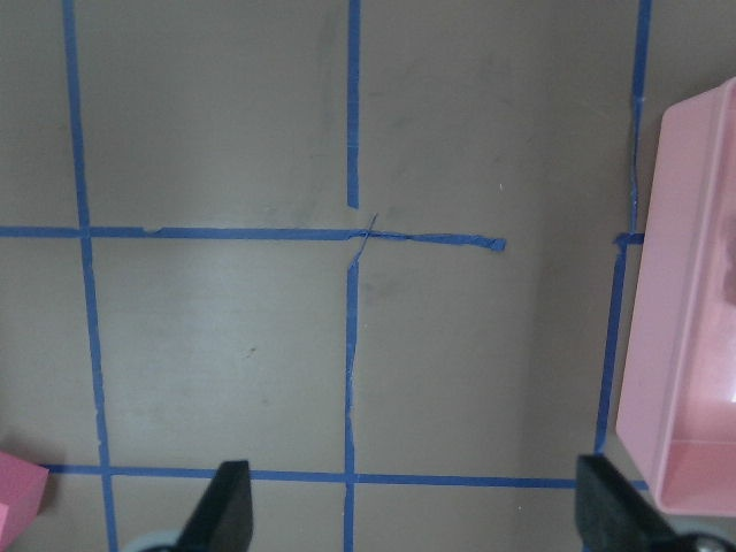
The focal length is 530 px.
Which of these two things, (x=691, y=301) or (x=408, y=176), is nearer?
(x=691, y=301)

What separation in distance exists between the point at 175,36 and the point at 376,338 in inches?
12.38

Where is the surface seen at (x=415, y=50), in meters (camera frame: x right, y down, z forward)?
(0.039, -0.190, 0.446)

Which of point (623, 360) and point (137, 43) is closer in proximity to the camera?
point (137, 43)

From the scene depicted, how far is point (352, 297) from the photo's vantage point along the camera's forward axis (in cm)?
48.5

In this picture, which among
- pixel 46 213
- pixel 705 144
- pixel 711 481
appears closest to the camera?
pixel 705 144

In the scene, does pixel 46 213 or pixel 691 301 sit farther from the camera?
pixel 46 213

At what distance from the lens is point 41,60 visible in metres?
0.460

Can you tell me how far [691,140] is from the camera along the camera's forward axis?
1.282 ft

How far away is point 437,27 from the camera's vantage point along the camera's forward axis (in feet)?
1.449

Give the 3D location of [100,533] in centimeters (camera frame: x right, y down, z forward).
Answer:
(-27.1, 25.7, 53.6)

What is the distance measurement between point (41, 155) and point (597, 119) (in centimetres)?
48.5

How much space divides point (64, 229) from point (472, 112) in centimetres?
37.8

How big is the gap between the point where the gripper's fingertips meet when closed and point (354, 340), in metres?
0.332

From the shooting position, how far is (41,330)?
1.649 ft

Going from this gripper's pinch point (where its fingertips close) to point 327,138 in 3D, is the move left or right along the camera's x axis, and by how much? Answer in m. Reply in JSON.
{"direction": "left", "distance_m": 0.049}

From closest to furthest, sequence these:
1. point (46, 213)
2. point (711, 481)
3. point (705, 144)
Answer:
point (705, 144), point (711, 481), point (46, 213)

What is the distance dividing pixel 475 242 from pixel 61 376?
1.345 feet

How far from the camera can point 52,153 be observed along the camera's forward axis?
18.65 inches

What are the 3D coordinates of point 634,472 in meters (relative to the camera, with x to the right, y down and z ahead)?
(0.250, 0.184, 0.504)

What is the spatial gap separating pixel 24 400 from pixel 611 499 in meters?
0.558

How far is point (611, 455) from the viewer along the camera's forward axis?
0.501 meters

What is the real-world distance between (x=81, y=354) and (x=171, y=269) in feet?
0.408

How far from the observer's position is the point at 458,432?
50.3cm

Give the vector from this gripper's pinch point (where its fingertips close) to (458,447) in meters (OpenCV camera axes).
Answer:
(0.072, 0.103, 0.345)

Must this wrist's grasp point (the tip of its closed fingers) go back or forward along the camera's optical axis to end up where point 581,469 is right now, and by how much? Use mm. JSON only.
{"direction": "back", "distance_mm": 20}

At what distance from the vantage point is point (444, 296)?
18.94 inches
